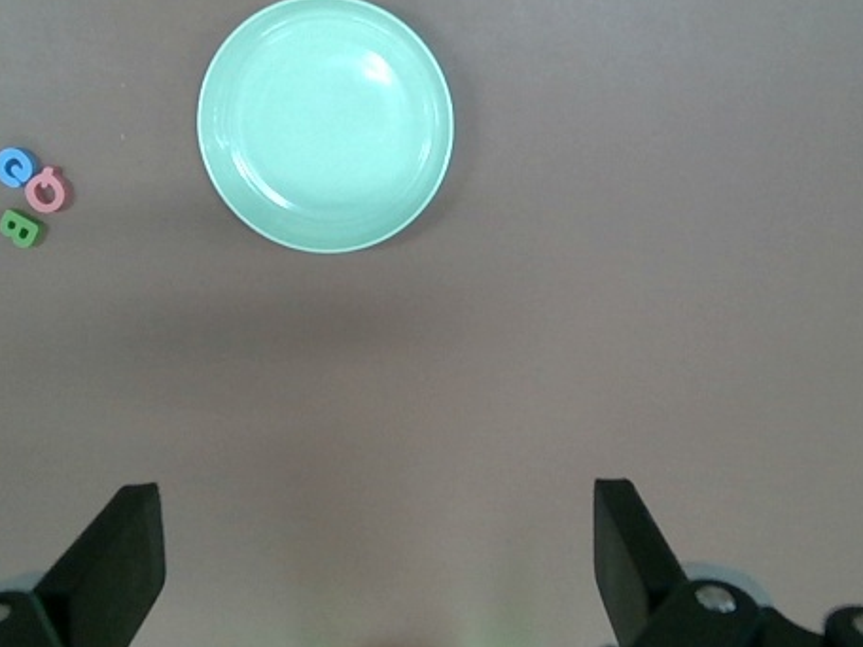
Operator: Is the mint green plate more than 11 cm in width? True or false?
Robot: true
